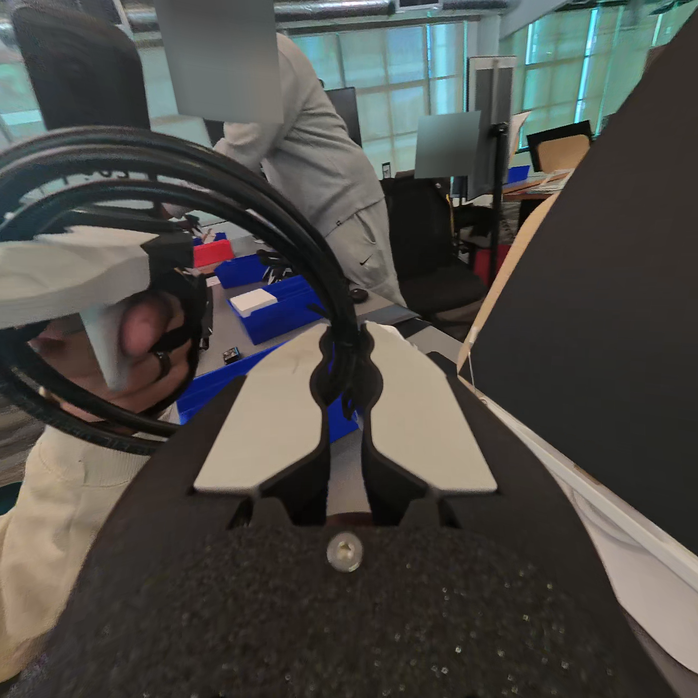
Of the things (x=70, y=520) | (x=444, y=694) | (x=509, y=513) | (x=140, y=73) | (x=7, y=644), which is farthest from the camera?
(x=7, y=644)

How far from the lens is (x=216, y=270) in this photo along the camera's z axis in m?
1.443

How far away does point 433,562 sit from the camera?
0.048 meters

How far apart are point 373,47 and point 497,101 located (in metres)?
5.397

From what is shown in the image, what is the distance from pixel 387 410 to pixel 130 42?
20.5 centimetres

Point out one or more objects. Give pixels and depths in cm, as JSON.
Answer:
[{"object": "black panel", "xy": [604, 264], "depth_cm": 24.0}, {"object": "coil", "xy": [264, 211], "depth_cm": 9.1}]

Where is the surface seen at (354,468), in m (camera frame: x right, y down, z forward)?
(0.008, 0.173, 0.426)

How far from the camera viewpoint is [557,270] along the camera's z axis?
270mm

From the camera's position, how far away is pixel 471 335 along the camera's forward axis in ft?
1.115

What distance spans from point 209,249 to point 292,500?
81.84 inches

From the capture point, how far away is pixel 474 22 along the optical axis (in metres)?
4.773

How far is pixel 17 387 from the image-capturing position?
11.4 centimetres

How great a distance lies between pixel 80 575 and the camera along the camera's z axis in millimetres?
50

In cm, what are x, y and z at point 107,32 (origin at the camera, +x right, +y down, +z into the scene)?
(-10.8, -14.2, 13.1)

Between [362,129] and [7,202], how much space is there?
19.783ft

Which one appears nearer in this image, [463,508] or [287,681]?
[287,681]

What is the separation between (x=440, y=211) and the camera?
5.788ft

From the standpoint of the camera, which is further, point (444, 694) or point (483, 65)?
point (483, 65)
